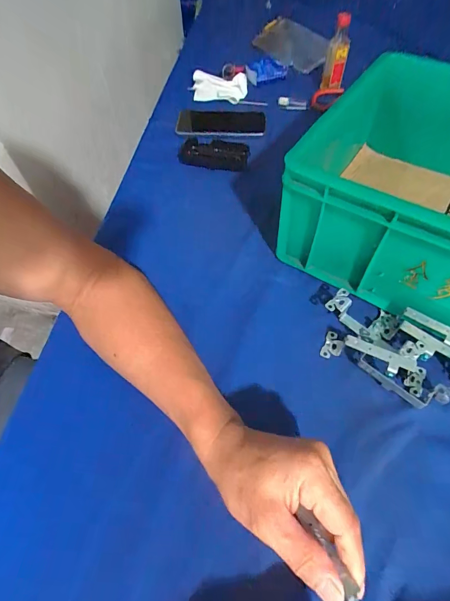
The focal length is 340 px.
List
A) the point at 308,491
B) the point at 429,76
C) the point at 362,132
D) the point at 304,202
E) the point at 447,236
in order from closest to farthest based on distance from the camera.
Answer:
the point at 308,491 → the point at 447,236 → the point at 304,202 → the point at 429,76 → the point at 362,132

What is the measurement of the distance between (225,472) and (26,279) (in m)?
0.221

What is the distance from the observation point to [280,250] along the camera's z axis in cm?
43.4

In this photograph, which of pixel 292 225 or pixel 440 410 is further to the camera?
pixel 292 225

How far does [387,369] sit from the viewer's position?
0.337 m

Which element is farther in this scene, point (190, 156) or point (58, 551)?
point (190, 156)

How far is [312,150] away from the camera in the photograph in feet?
1.219

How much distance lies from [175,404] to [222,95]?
582mm

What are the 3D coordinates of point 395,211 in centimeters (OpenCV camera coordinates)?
(15.1, -7.9, 30.1)

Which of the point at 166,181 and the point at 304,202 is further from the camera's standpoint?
the point at 166,181

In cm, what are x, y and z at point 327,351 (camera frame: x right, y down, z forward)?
(11.4, 5.7, 37.6)

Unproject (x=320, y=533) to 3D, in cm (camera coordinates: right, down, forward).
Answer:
(6.8, 16.6, 24.1)

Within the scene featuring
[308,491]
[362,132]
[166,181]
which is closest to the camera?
[308,491]

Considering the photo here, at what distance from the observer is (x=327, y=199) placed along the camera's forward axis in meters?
0.332

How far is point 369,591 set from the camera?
0.263 m

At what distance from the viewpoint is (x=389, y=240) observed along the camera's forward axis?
1.090 ft

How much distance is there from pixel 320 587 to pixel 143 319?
0.809ft

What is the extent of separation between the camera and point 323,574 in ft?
0.708

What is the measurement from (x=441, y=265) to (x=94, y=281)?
33.5cm

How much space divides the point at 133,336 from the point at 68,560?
225 millimetres

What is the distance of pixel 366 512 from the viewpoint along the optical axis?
29.4cm

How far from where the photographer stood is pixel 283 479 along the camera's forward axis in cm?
23.4

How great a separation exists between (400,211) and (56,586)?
0.461 meters
